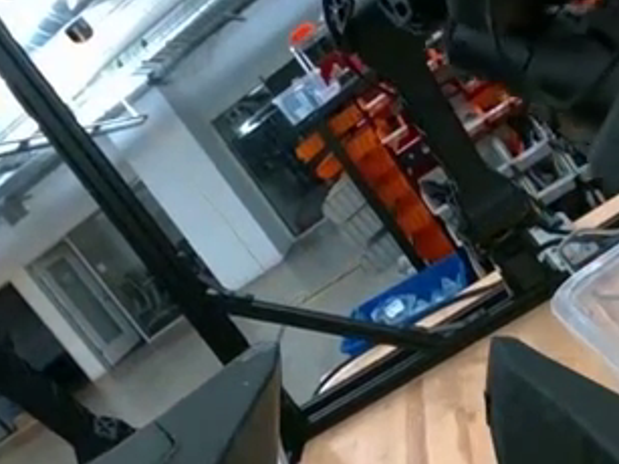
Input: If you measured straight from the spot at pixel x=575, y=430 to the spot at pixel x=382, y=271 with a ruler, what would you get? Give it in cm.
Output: Close to 298.8 cm.
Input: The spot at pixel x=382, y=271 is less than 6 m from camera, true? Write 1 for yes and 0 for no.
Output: 1
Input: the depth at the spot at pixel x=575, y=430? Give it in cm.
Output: Estimated at 7.3 cm.
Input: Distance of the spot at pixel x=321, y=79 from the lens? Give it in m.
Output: I'd estimate 2.876 m.
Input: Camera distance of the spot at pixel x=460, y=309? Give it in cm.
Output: That's 84.7 cm.
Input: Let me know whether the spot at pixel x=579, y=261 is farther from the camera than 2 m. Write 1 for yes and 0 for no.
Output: 0
